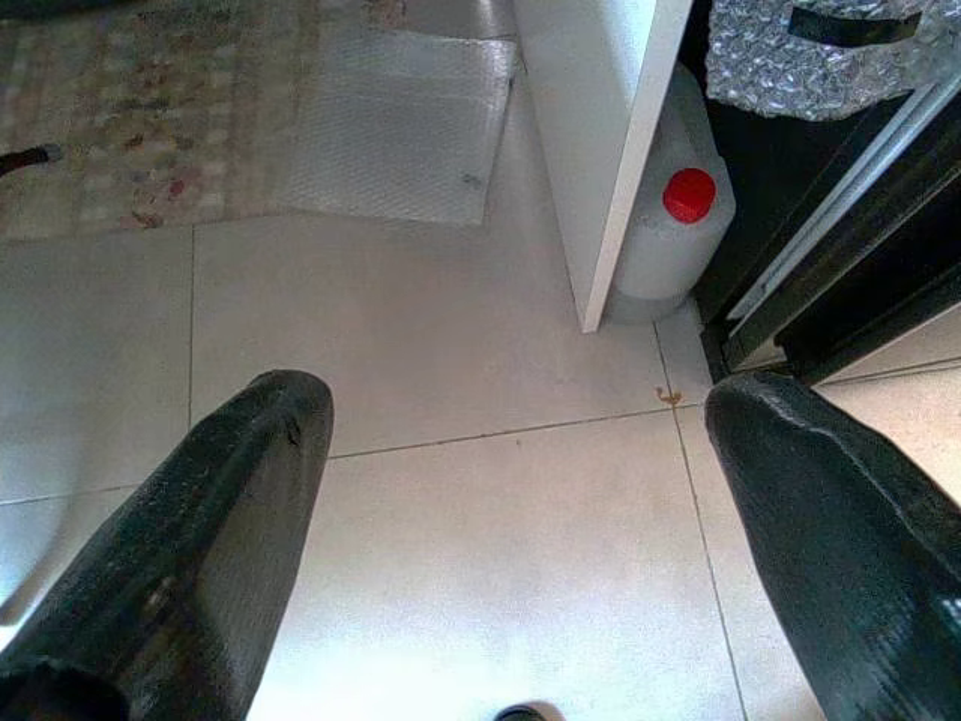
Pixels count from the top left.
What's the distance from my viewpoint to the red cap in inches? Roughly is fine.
20 inches.

